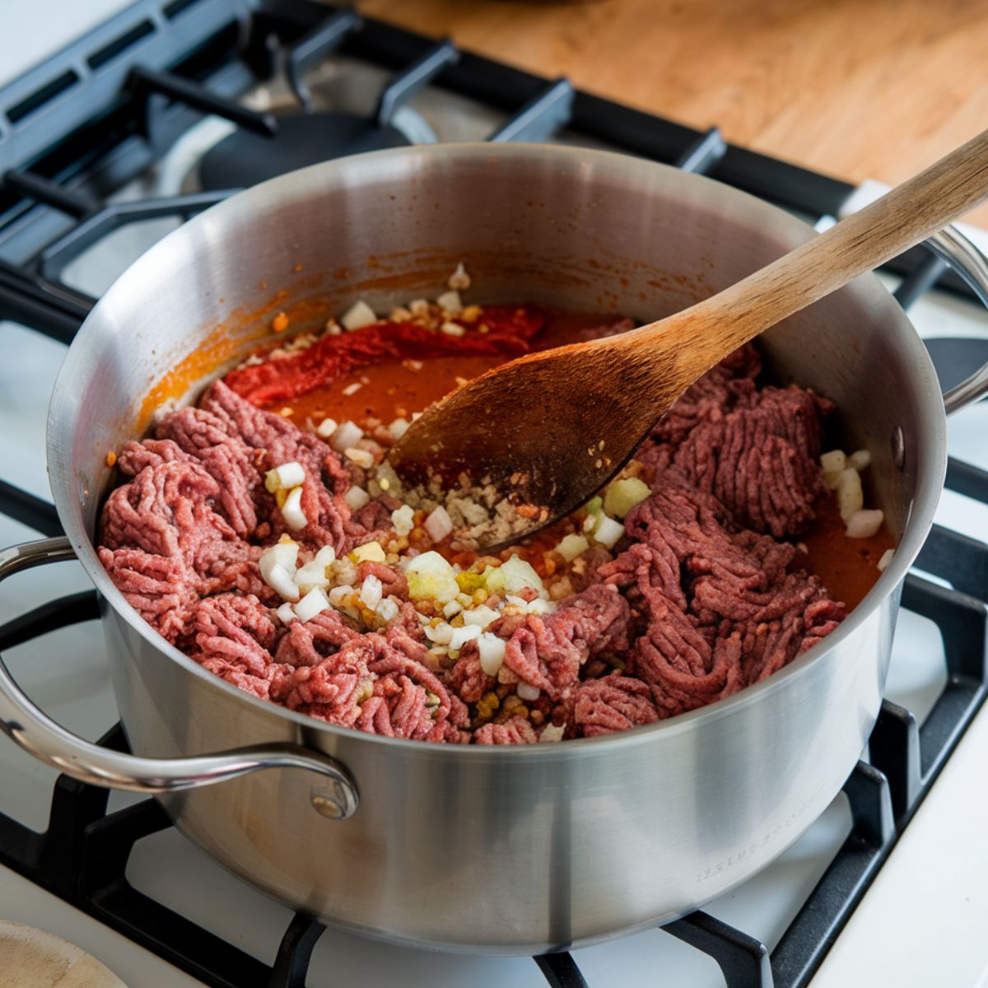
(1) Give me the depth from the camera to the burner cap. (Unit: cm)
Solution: Around 75.4 cm
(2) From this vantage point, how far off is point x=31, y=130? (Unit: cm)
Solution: Around 74.6 cm
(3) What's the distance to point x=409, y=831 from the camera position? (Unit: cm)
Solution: Around 50.6 cm
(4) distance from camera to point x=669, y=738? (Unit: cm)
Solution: Around 49.3 cm
